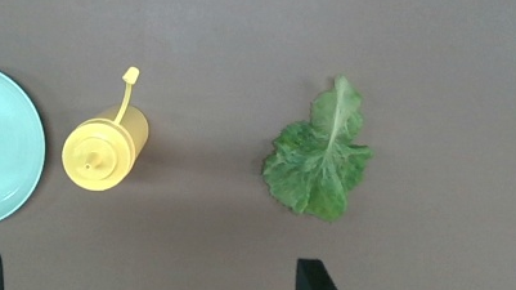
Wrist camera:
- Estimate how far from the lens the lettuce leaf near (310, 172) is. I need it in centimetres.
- 59 cm.
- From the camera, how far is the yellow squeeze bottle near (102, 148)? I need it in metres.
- 0.43 m.
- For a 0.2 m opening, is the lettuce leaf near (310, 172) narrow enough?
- Yes.
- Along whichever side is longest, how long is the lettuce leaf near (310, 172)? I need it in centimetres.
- 16 cm.
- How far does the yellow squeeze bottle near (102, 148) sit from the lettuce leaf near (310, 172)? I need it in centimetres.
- 27 cm.
